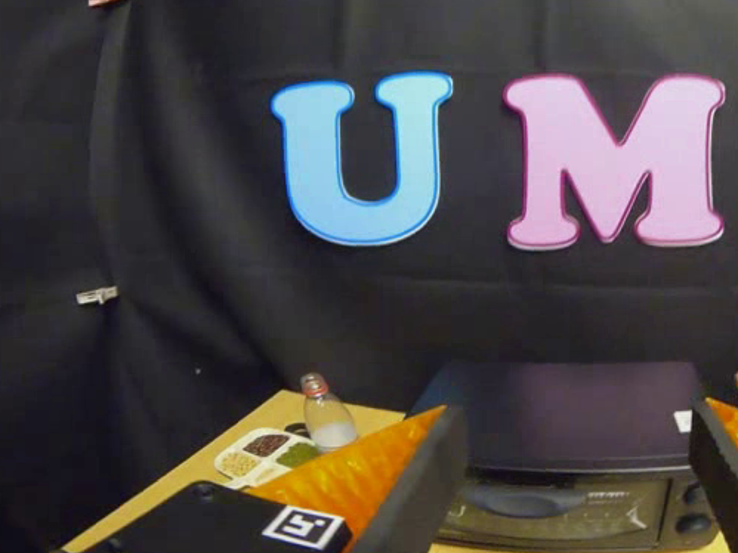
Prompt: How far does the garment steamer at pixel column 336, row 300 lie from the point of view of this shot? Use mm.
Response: The camera can't see the garment steamer from here.

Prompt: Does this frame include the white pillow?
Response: Nope

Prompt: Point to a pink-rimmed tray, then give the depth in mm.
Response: I can't spot any pink-rimmed tray.

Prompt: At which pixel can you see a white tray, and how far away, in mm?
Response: column 263, row 456, 770 millimeters

